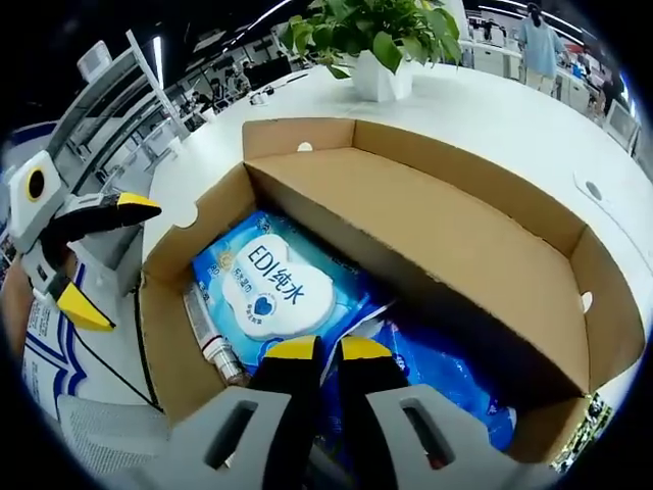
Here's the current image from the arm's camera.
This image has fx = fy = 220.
**By how much does the camera's distance to the surface at x=268, y=168 exceed its distance to the surface at x=344, y=200 (centimetres)?**
4.1 cm.

**Tell which is farther away: the surface at x=312, y=128 or the small bottle seen at x=207, y=337.**
The surface at x=312, y=128.

**depth from camera for the blue wipes pack seen at x=267, y=289
I need it in centimetres.**
15.3 cm.

**What's the 3D distance the surface at x=312, y=128 to the blue wipes pack seen at x=267, y=289 (centimetres)?**
17.9 cm.

**Give me the depth of the surface at x=281, y=328. I need it in centimetres.**
13.0 cm.

